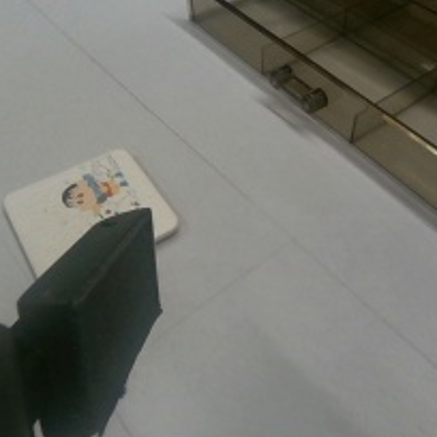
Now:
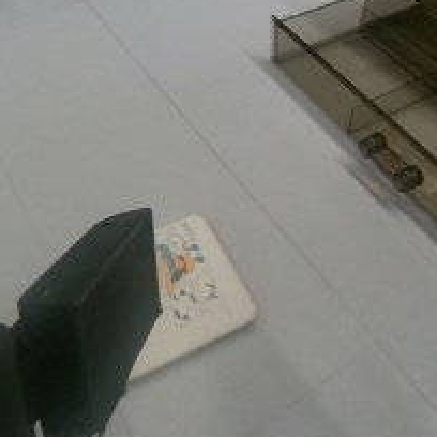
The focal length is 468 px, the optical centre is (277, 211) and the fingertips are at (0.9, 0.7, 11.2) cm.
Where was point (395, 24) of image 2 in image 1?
out of view
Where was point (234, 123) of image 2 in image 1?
[155, 73]
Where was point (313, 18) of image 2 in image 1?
out of view
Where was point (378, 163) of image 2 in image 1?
[287, 92]
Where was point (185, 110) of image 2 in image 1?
[108, 66]
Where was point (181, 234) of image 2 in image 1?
[105, 165]
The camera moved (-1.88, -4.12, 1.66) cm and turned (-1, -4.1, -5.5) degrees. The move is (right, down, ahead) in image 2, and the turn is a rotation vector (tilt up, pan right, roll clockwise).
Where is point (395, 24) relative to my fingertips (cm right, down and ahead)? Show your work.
In image 1: out of view, so can't triangulate
Depth by eye ≈ 28.9 cm
Right of the camera = (x − centre x) × depth ÷ focal length = (395 − 277) × 28.9 ÷ 468 = 7.3 cm
Down from the camera = (y − centre y) × depth ÷ focal length = (24 − 211) × 28.9 ÷ 468 = -11.5 cm
From the fingertips = (right, down, depth) − fingertips = (7.3, -11.5, 28.9) − (0.9, 0.7, 11.2) = (6.4, -12.2, 17.7) cm
Is that point where the fingertips would close? no
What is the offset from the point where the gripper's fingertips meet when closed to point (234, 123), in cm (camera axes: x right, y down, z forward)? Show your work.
In image 1: (155, 73)
Lens distortion: small
Corrected for the turn = (155, 73) rotated by (1, 4.1, 5.5) degrees = (204, 57)
Shift in y = 57 − 123 = -66 px
Pixels from centre = 57 − 211 = -154 px
Depth = (focal length × move down − pixels from centre × move ahead) ÷ shift = (468 × (-4.12) − (-154) × 1.66) ÷ (-66) = (-1928.16 − (-255.64)) ÷ (-66) = -1672.52 ÷ (-66) = 25.3 cm
Right of the camera = (x − centre x) × depth ÷ focal length = (234 − 277) × 25.3 ÷ 468 = -2.3 cm
Down from the camera = (y − centre y) × depth ÷ focal length = (123 − 211) × 25.3 ÷ 468 = -4.8 cm
From the fingertips = (right, down, depth) − fingertips = (-2.3, -4.8, 25.3) − (0.9, 0.7, 11.2) = (-3.2, -5.5, 14.1) cm
Is that point where the fingertips would close? no
